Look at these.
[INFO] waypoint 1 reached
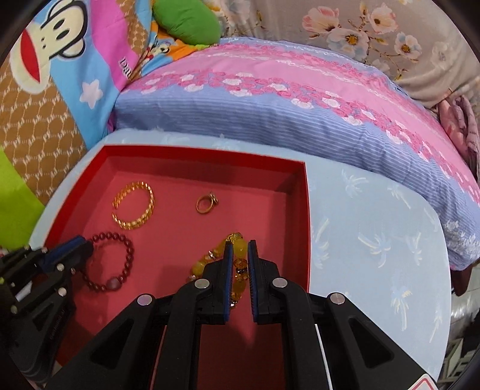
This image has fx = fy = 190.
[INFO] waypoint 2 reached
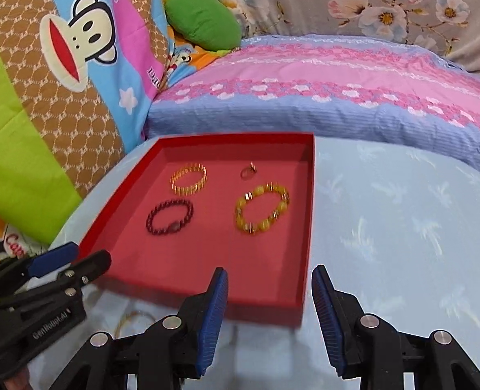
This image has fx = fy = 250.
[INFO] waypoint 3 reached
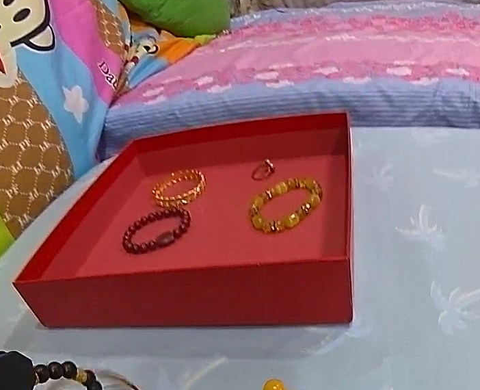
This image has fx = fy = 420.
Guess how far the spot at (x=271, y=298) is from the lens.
Roughly 0.237 meters
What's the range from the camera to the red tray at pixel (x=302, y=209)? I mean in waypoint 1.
Roughly 0.146 meters
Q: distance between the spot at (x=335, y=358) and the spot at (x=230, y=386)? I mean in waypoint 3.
Roughly 0.062 meters
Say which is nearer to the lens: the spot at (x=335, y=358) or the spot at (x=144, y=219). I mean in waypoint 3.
The spot at (x=335, y=358)
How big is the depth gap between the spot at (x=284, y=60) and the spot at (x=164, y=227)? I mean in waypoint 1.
Roughly 0.276 meters
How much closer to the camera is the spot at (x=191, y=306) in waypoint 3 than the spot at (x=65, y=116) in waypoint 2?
0.098 meters
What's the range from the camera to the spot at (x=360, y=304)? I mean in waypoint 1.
Roughly 0.131 meters
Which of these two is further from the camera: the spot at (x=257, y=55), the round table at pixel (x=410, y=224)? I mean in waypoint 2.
The spot at (x=257, y=55)
